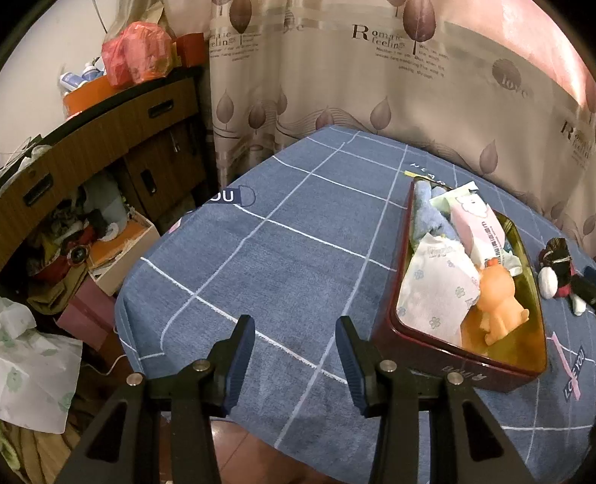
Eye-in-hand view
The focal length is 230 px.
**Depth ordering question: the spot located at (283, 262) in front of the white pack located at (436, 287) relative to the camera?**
No.

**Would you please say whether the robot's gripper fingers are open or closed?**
The gripper fingers are open, with nothing held between them.

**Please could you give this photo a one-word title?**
Clutter

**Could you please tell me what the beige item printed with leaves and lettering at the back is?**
It is a curtain.

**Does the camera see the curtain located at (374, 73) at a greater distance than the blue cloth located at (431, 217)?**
Yes.

